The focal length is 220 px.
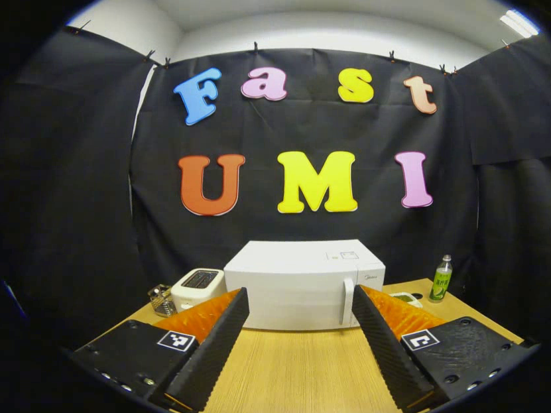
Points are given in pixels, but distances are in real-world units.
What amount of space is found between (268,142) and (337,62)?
63.4 cm

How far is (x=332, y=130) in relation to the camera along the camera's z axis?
87.5cm

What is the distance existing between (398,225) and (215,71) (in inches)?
50.08

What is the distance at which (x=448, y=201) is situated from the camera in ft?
2.607

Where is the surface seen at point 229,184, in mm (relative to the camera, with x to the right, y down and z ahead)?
(-203, -106, 902)

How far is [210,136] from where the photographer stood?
0.906m

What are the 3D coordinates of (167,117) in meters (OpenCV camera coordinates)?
(-0.560, -0.494, 0.879)

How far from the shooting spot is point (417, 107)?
0.808 metres

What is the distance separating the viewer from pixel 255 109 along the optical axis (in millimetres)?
899

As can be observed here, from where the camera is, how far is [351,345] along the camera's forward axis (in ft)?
1.415

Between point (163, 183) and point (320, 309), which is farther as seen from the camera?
point (163, 183)

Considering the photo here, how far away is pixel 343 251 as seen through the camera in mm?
601

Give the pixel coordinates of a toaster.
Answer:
[198,286]

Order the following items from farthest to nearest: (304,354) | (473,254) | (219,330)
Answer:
(473,254) → (304,354) → (219,330)

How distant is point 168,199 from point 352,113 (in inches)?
37.90

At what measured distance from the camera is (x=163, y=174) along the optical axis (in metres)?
0.885

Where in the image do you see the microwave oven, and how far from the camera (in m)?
[303,286], 0.476 m

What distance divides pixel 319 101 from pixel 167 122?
2.468 feet

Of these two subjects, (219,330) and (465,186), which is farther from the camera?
(465,186)
